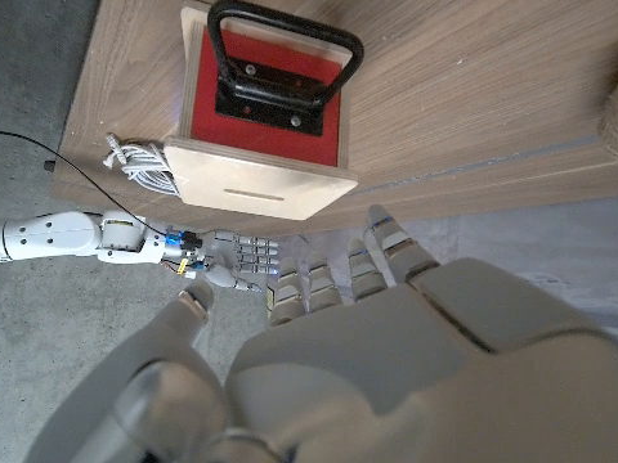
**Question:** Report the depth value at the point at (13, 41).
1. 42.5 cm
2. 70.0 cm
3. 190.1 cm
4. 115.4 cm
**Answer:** 2.

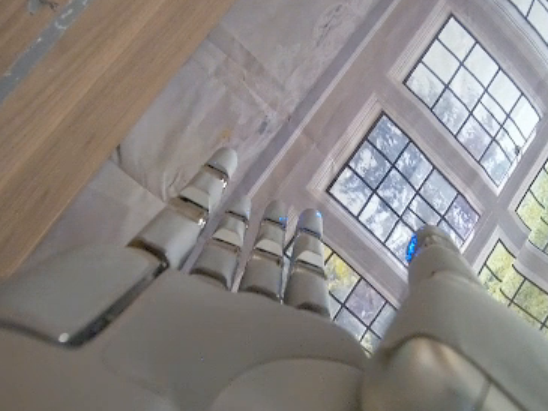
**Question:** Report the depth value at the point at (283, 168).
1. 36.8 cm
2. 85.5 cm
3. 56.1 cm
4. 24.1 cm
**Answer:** 3.

